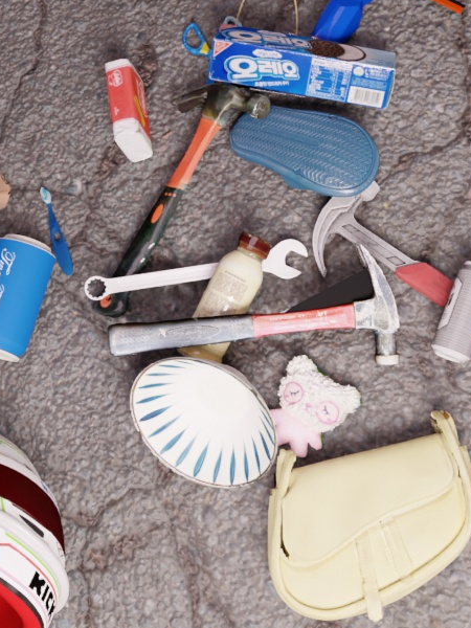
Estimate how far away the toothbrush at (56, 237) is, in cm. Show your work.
Edge pixels: (40, 188), (69, 275)
True size across the view: about 12.0 cm
Size in the image = sqrt((69 - 40)^2 + (275 - 188)^2) = 92 px
Focal length: about 960 px
Distance = focal length * true size / size in the image = 960 * 12.0 / 92 = 125.2 cm
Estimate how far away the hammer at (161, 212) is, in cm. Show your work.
Edge pixels: (248, 89), (92, 306)
True size across the view: about 33.6 cm
Size in the image = sqrt((248 - 92)^2 + (306 - 89)^2) = 267 px
Distance = focal length * true size / size in the image = 960 * 33.6 / 267 = 120.8 cm
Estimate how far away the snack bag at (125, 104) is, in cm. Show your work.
Edge pixels: (121, 58), (135, 162)
True size across the view: about 13.7 cm
Size in the image = sqrt((135 - 121)^2 + (162 - 58)^2) = 105 px
Distance = focal length * true size / size in the image = 960 * 13.7 / 105 = 125.3 cm
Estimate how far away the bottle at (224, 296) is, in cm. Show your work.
Edge pixels: (258, 237), (194, 357)
True size across the view: about 16.1 cm
Size in the image = sqrt((258 - 194)^2 + (357 - 237)^2) = 136 px
Distance = focal length * true size / size in the image = 960 * 16.1 / 136 = 113.6 cm
